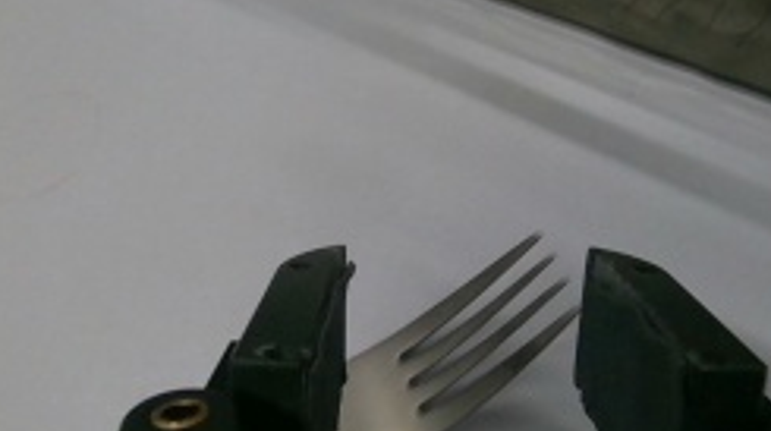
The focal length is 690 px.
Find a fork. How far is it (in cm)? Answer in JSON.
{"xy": [404, 407], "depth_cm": 13.6}
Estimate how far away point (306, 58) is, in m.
0.19
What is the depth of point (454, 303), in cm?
14.5
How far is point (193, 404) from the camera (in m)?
0.07
